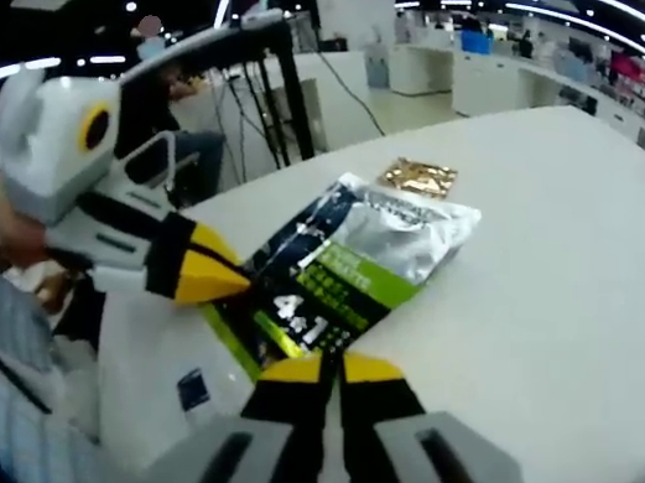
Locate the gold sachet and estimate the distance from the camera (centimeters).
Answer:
(417, 176), 22.7 centimeters

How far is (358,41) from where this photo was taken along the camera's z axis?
286.9 cm

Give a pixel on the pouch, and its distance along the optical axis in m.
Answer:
(350, 270), 0.153 m

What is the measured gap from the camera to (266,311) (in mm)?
151

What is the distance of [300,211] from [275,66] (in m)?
1.559

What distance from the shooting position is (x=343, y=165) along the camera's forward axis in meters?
0.260

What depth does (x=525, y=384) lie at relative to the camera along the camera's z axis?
0.306 ft

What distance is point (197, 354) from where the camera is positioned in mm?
135

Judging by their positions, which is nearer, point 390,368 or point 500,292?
point 390,368

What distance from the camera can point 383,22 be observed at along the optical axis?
2533 millimetres

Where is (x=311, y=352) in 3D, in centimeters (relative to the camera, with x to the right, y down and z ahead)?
(-0.6, 6.0, 13.1)

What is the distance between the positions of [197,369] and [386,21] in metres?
3.998

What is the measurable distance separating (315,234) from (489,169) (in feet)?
0.679

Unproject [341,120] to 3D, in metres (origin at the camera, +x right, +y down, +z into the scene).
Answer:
(0.126, -0.862, 1.706)

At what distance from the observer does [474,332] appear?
0.124m

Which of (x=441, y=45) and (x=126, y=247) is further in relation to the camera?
(x=441, y=45)

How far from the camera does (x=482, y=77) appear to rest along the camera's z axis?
5.500ft

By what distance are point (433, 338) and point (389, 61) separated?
3590mm

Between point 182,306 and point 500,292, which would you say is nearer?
point 500,292
